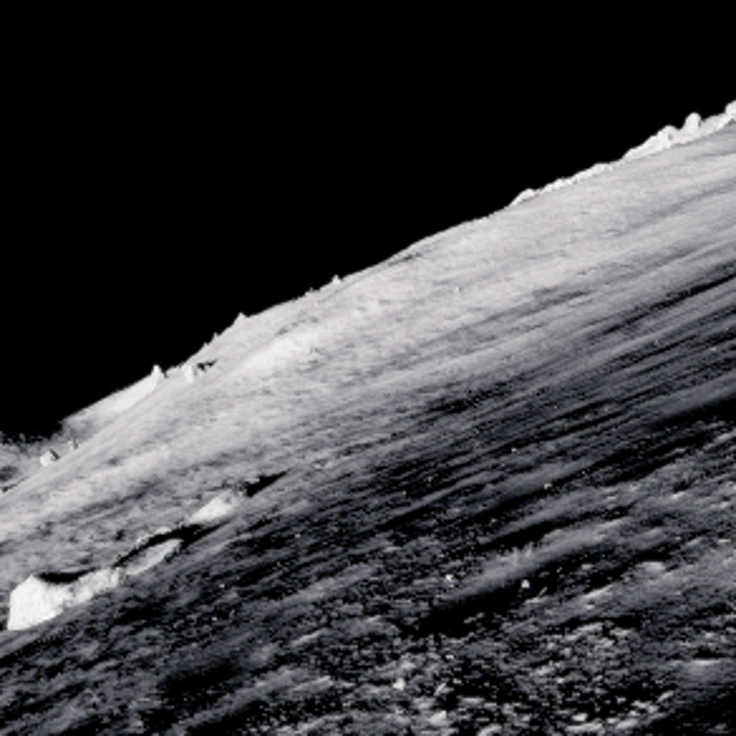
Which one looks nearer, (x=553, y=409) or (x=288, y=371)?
(x=553, y=409)

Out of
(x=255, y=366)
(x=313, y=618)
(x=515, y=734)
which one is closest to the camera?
(x=515, y=734)

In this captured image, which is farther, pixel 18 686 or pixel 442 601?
pixel 18 686

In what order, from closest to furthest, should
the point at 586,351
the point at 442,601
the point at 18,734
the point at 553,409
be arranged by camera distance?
the point at 442,601, the point at 18,734, the point at 553,409, the point at 586,351

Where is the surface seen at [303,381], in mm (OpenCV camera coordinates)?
(-4764, 917, 62466)

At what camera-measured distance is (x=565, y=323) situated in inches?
1449

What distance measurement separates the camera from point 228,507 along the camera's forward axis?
27.7 meters

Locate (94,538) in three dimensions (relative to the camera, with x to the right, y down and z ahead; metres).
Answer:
(-12.07, 7.46, 37.63)

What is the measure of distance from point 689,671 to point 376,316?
68.3m

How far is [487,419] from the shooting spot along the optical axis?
15.9 m

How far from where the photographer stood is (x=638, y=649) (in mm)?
2721

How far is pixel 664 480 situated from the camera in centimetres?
461

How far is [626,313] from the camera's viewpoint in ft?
98.8

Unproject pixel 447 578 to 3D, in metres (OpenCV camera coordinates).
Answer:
(0.48, 1.22, 4.81)

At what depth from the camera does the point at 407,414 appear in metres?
31.0

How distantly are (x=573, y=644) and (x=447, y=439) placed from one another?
1288cm

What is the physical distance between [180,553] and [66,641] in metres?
8.62

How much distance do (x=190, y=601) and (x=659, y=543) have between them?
305 inches

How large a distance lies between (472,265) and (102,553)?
46947mm

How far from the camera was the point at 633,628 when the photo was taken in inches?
114

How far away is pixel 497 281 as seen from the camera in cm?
6240

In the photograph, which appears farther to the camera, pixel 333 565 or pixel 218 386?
pixel 218 386

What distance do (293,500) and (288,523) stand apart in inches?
236
